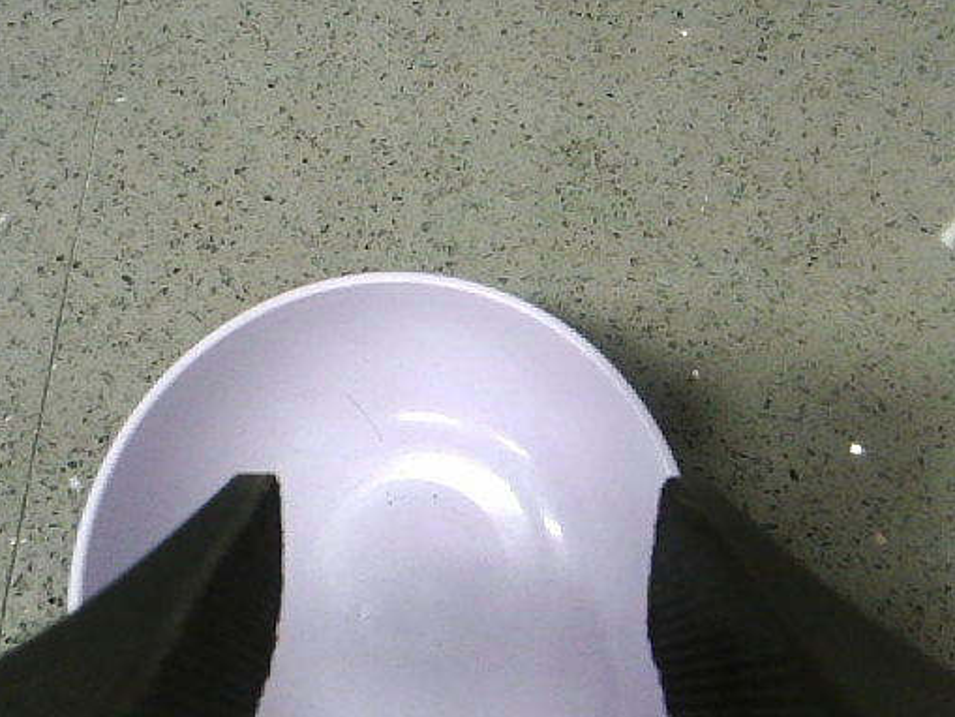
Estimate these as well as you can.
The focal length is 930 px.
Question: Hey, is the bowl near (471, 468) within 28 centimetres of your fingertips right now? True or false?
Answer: True

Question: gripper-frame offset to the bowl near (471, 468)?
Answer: 0.1 centimetres right / 5.5 centimetres down / 11.2 centimetres forward

